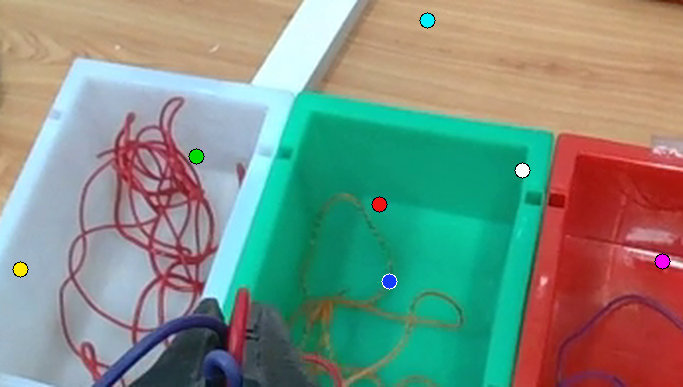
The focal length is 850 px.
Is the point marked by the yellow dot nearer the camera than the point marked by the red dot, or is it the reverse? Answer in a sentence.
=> That would be the point marked by the yellow dot.
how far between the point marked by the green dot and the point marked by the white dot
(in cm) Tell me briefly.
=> Somewhere around 16.6 centimetres.
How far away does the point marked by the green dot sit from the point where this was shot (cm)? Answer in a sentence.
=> The camera is 44.4 centimetres from the point marked by the green dot.
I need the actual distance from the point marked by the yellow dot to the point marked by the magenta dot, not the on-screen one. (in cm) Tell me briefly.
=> Straight line: 31.5 centimetres.
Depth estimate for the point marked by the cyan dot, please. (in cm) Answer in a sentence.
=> It's 52.3 centimetres away.
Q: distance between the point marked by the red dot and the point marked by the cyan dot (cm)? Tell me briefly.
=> Best guess: 13.2 centimetres.
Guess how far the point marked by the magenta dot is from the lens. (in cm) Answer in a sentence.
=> That's 43.2 centimetres.
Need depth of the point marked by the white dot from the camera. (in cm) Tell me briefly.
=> Looks like 40.0 centimetres.
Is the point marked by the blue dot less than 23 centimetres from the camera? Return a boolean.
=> false
